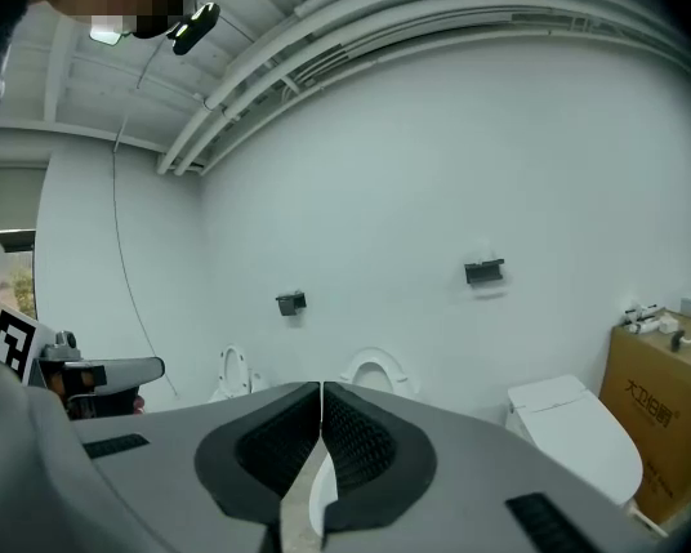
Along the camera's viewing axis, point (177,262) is 1.47 m out.
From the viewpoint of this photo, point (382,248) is 1.08 m away.
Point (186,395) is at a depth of 1.26 m.
